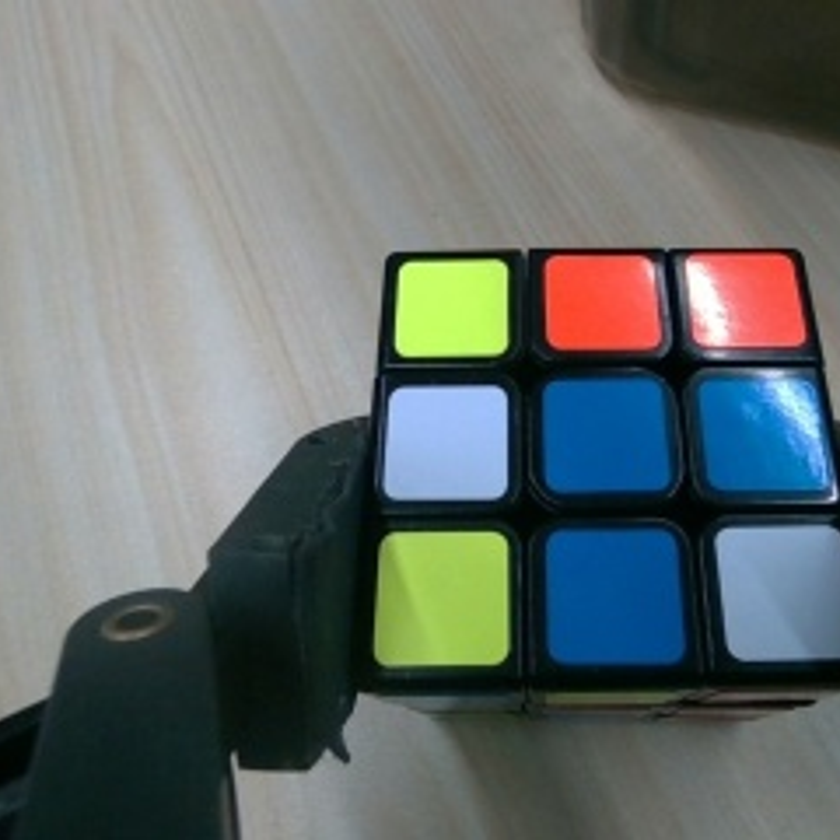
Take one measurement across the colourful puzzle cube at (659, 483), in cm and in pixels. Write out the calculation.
Physical span: about 4.8 cm
Edge pixels: (372, 483), (838, 483)
Span in the image = 838 - 372 = 466 px
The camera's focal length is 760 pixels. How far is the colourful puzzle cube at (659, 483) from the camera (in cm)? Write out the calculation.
Depth = focal length * physical span / span in the image = 760 * 4.8 / 466 = 7.8 cm
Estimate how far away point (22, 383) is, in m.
0.159
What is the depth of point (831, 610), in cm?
7.3
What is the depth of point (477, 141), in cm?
18.6
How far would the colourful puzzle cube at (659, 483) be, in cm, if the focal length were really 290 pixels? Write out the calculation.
Depth = focal length * physical span / span in the image = 290 * 4.8 / 466 = 3.0 cm
